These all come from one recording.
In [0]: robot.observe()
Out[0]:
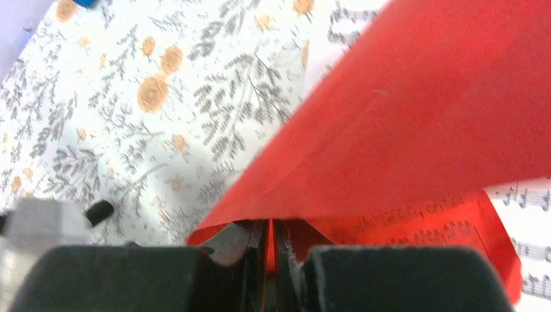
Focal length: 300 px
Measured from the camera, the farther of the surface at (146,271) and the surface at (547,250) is the surface at (547,250).
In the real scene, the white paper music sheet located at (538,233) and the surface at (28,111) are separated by 21 inches, point to point.
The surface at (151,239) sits 11 inches from the camera.
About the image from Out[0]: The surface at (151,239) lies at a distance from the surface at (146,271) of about 11 inches.
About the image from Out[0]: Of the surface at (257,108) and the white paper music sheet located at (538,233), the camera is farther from the surface at (257,108).
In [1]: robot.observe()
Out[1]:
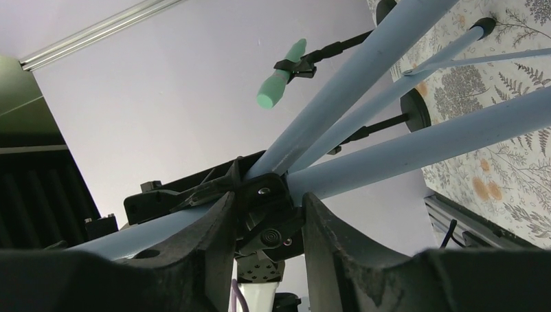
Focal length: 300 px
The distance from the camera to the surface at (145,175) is 34 inches.
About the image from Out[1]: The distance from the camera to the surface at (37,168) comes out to 80 inches.
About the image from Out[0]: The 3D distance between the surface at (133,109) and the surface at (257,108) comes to 6 inches.
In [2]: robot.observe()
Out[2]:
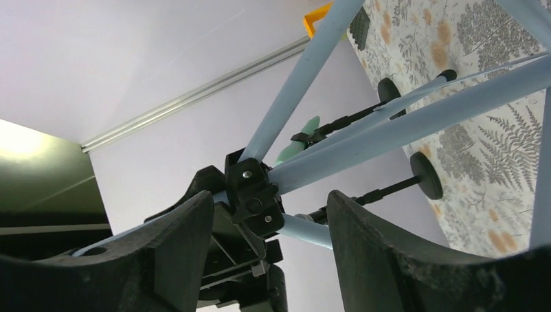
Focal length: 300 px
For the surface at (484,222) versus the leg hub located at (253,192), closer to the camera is the leg hub located at (253,192).
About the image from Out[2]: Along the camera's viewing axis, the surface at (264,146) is 7 inches out.
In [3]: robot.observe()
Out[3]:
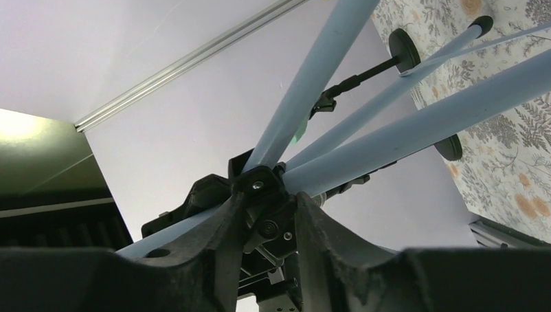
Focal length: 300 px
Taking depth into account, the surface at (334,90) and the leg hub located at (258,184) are 20 inches apart.
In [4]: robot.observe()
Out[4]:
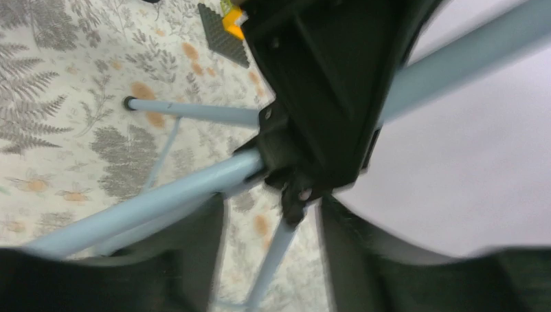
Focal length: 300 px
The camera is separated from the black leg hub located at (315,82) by 5 inches.
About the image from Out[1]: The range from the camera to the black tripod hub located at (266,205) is 6 inches.
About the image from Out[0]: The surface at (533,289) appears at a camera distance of 7 inches.
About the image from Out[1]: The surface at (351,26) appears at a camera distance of 30 inches.
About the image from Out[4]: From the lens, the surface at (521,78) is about 19 inches away.
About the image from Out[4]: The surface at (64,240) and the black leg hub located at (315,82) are 5 inches apart.
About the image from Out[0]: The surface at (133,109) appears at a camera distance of 12 inches.
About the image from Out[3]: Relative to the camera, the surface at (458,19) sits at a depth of 15 inches.
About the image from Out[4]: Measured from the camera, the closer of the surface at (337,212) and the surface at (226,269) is the surface at (337,212).
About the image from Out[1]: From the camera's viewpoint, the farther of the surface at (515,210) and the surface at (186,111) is the surface at (186,111).
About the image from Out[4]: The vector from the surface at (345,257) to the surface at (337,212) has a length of 1 inch.
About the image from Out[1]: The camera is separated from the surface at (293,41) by 30 inches.
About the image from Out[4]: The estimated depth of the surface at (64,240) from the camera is 5 inches.
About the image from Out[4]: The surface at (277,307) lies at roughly 18 inches from the camera.
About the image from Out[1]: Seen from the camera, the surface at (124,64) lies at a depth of 33 inches.
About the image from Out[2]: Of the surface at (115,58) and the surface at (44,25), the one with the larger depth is the surface at (115,58).
